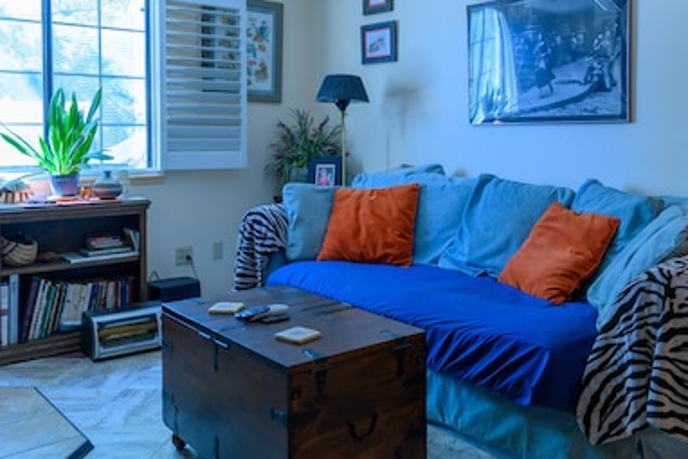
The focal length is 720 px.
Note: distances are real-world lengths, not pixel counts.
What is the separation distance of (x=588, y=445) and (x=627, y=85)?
1.63m

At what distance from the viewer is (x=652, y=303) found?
6.56 feet

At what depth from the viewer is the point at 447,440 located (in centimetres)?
268

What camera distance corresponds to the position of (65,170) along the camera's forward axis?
12.7 feet

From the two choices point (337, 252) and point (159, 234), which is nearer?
point (337, 252)

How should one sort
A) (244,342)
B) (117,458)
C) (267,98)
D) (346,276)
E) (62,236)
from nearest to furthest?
(244,342) < (117,458) < (346,276) < (62,236) < (267,98)

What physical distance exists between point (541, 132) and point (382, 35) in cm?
132

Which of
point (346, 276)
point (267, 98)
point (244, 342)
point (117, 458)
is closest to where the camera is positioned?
point (244, 342)

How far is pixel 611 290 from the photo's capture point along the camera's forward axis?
2369mm

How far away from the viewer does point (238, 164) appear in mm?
4520

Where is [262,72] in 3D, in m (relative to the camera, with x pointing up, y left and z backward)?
(1.01, 0.52, -4.72)

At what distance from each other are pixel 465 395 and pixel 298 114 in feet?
9.13

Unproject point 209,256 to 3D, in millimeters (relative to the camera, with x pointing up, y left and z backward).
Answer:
(-171, 839, -4609)

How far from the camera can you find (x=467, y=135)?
3851 mm

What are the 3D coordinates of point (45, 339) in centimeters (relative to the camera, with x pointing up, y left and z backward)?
(-56, 152, -378)

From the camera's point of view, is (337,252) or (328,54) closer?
(337,252)

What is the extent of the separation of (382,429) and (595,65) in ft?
6.47

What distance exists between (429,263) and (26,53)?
242cm

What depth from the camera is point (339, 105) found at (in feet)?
14.0

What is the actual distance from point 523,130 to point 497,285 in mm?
968

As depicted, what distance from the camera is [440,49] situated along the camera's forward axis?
3981 millimetres

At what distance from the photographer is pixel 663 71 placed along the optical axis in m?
2.96

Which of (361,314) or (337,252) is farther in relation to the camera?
(337,252)
